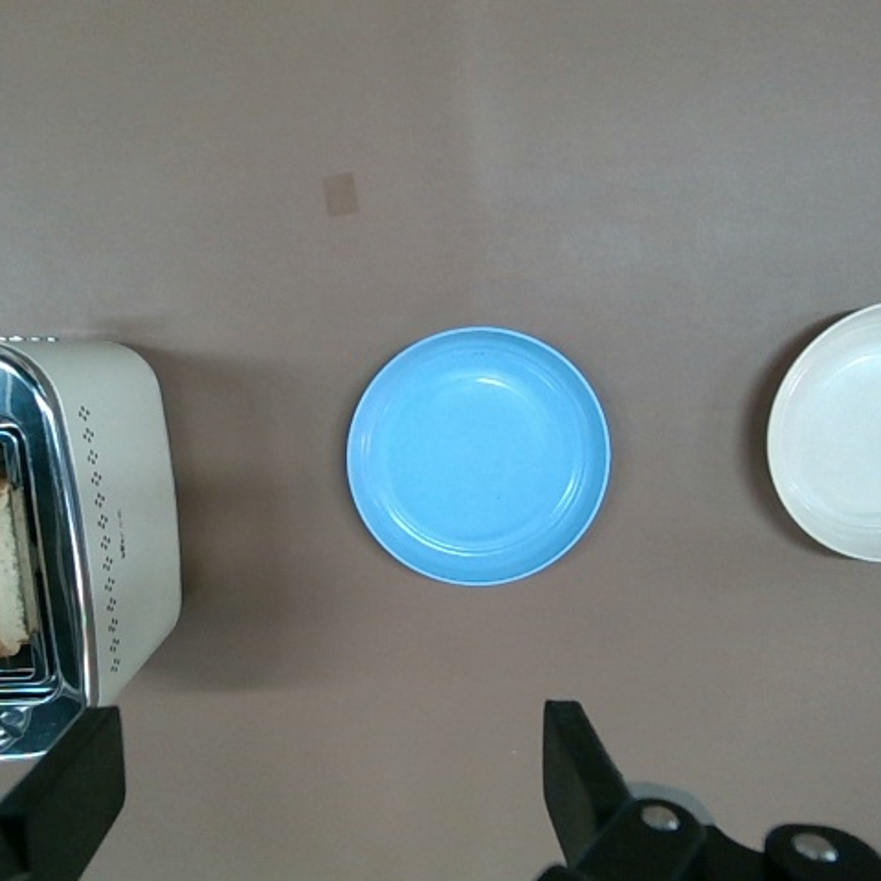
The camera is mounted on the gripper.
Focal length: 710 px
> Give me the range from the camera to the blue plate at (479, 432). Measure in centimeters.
55.2 centimeters
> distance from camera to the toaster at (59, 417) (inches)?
15.5 inches
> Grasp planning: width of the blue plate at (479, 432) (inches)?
7.8 inches
